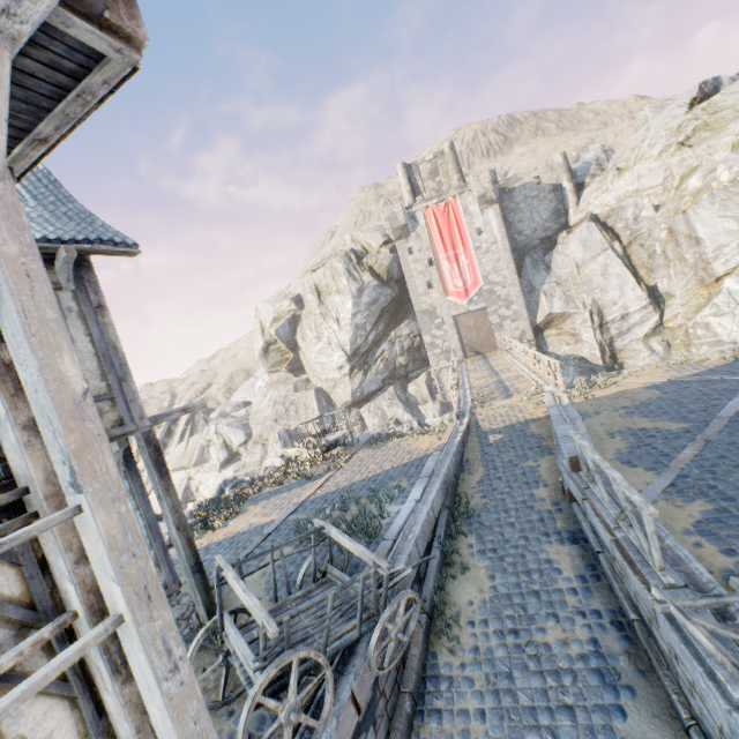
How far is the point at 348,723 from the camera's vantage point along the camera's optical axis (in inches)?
182

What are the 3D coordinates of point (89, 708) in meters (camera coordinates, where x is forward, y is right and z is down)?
(3.03, -2.29, 2.78)

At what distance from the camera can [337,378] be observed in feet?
117

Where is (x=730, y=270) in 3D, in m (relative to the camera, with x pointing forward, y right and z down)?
(21.64, 21.13, -5.78)

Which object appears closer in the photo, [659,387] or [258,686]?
[258,686]

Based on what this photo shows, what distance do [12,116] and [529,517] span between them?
11.0 m

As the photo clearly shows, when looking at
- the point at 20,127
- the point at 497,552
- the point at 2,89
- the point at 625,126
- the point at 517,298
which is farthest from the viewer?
the point at 625,126

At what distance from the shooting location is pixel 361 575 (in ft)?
16.3

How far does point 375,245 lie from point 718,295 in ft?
86.2

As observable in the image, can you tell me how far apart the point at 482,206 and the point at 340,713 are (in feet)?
109

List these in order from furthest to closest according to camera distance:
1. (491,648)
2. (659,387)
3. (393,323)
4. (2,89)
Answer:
1. (393,323)
2. (659,387)
3. (491,648)
4. (2,89)

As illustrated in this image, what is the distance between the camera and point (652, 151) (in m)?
27.0

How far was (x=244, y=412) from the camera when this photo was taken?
4119cm

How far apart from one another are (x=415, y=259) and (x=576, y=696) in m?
31.0

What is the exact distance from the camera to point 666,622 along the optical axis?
4473 millimetres

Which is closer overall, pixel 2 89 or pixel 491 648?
pixel 2 89

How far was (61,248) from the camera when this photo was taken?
215 inches

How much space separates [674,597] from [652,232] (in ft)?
102

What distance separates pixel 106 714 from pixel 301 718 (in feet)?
6.88

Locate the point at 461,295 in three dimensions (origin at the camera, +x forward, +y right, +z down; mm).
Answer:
(32188, 7997, -6488)

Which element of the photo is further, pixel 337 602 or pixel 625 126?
pixel 625 126

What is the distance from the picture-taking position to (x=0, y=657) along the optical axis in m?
2.55

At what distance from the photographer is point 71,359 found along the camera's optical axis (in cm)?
265
